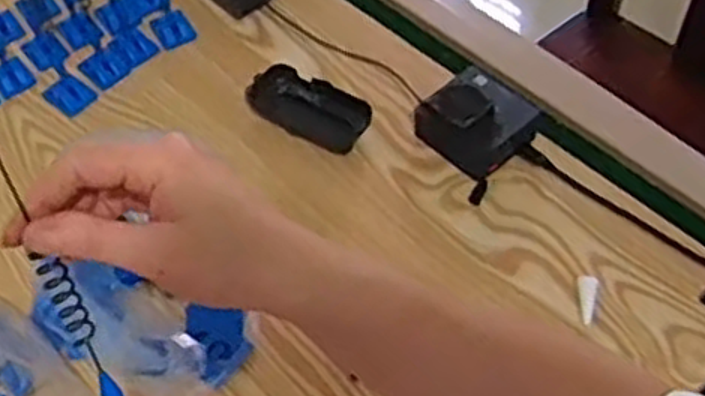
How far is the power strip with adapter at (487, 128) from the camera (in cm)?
77.5
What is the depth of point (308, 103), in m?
0.80
